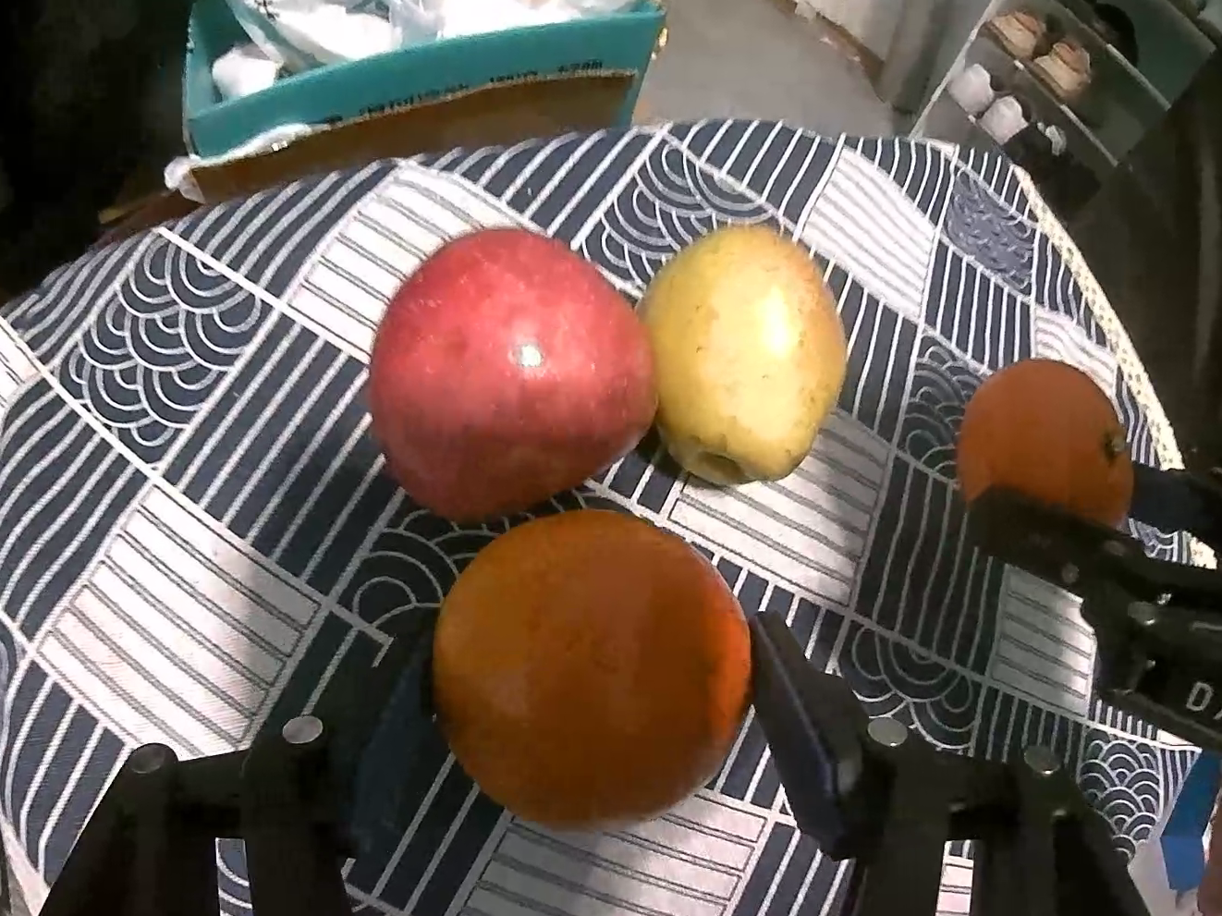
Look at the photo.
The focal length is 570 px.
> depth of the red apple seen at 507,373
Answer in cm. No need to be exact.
11 cm or so.
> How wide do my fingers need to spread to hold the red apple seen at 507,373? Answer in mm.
About 66 mm across.
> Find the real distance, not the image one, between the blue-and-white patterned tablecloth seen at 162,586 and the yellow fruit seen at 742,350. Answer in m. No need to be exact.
That's roughly 0.18 m.
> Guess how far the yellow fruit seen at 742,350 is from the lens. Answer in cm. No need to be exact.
It's roughly 14 cm from the lens.
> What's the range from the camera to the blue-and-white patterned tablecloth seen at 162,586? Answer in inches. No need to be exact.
Approximately 5 in.
